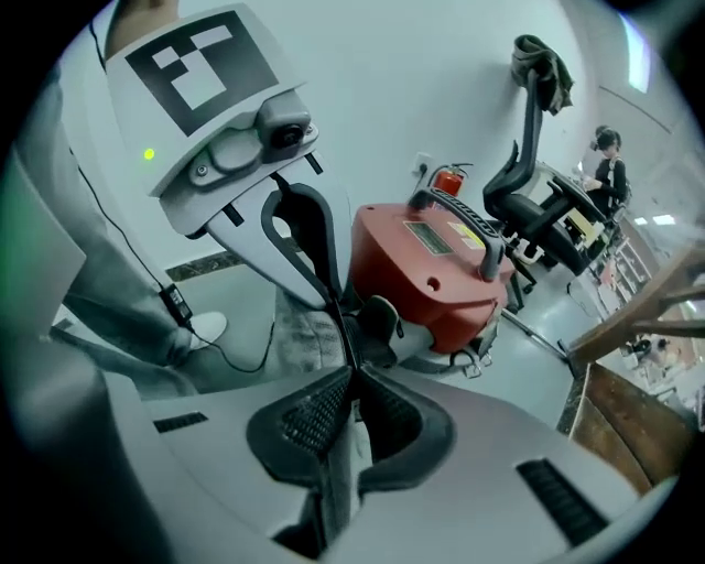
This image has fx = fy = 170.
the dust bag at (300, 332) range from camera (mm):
126
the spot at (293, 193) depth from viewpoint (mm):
97
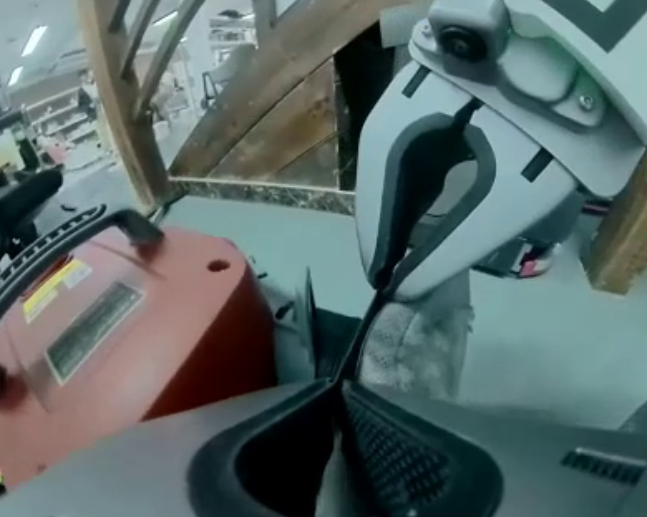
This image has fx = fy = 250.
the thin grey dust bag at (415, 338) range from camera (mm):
123
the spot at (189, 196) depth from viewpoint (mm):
1339
